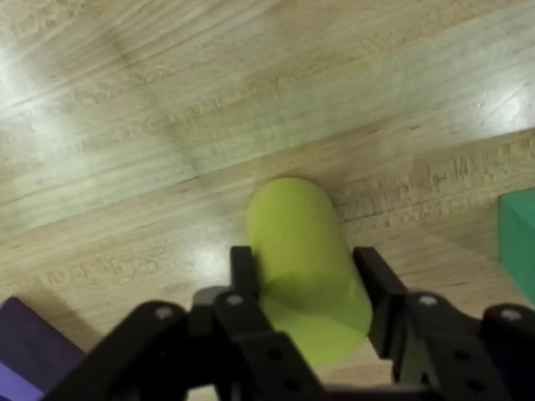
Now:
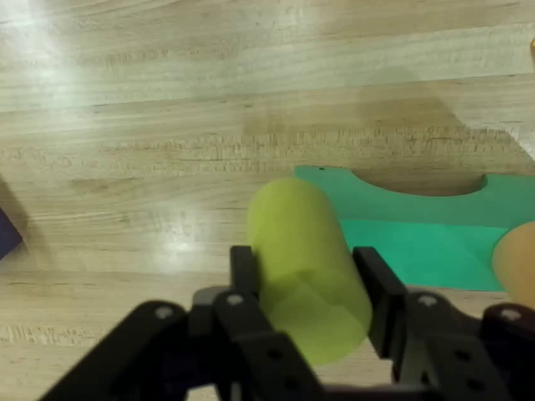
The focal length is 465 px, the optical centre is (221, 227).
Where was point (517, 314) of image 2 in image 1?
on the gripper
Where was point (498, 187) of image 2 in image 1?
out of view
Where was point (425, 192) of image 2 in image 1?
out of view
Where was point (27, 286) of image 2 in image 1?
out of view
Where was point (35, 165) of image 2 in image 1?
[109, 280]
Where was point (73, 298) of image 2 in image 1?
out of view
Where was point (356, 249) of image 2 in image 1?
on the gripper
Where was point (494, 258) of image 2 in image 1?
out of view
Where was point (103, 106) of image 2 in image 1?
[192, 181]
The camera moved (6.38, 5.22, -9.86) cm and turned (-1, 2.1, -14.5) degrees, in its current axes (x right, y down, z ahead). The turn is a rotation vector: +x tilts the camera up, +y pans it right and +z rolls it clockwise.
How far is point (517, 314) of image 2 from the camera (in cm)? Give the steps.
Same point in image 1: it moves with the camera, so can't triangulate
Depth by eye ≈ 11.7 cm
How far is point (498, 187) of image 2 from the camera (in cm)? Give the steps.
Same point in image 1: out of view, so can't triangulate
Depth by eye ≈ 26.4 cm
